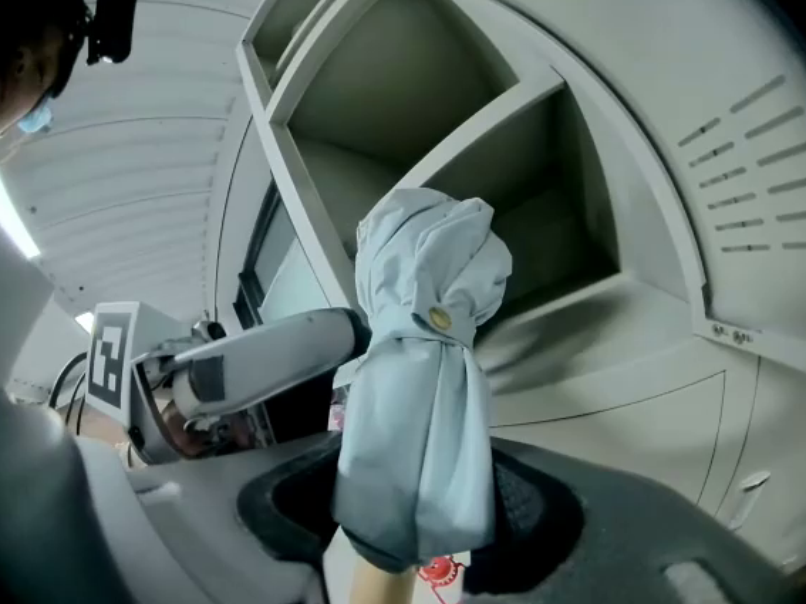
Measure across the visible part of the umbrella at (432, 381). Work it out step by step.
True span ≈ 5.5 cm
Opposite edges: (355, 377), (487, 385)
Span in pixels = √((487 − 355)² + (385 − 377)²) = 132 px
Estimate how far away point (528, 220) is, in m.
0.41
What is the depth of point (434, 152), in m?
0.16
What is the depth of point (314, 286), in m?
1.50
